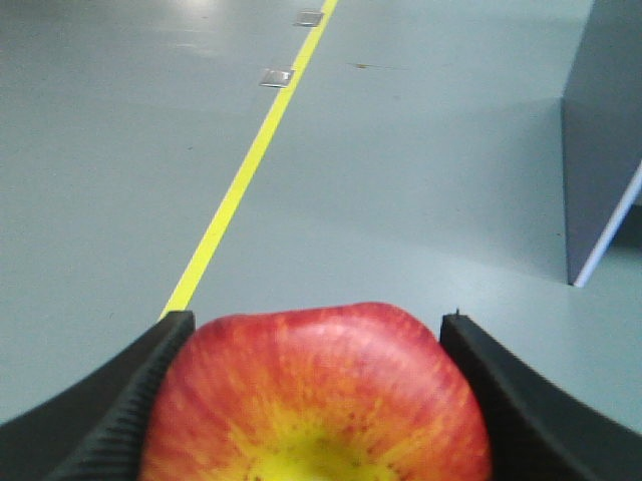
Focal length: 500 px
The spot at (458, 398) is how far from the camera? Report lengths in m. 0.098 metres
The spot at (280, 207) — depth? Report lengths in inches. 60.7 inches
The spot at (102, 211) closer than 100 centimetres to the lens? no
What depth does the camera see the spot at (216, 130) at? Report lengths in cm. 181.1 centimetres
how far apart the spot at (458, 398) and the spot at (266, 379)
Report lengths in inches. 1.5 inches
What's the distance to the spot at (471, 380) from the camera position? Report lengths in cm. 10.3 centimetres
